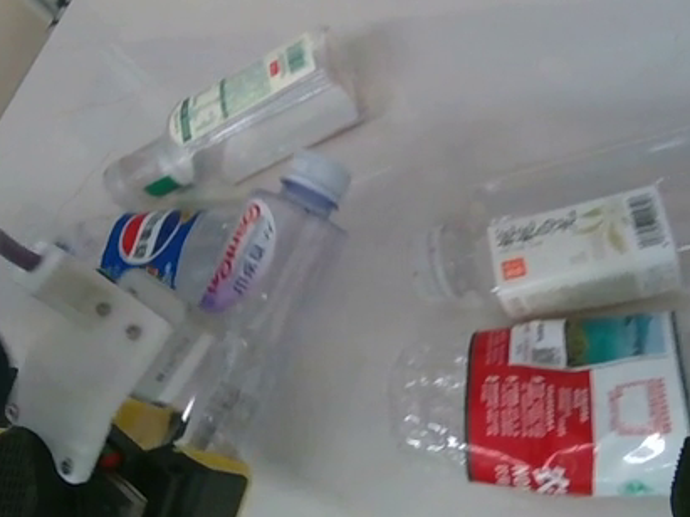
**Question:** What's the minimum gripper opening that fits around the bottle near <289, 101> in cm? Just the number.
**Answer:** 6.9

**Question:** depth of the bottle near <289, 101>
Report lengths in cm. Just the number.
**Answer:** 43.0

